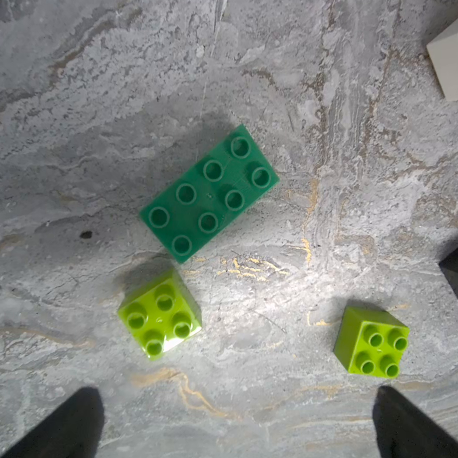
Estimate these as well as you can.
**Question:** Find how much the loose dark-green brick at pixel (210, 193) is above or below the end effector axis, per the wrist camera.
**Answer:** 1.8 in up

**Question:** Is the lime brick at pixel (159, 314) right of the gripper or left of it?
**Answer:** Left

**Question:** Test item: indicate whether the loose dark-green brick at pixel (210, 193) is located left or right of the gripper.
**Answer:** Left

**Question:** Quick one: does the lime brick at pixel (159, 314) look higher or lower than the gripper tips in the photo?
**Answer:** Higher

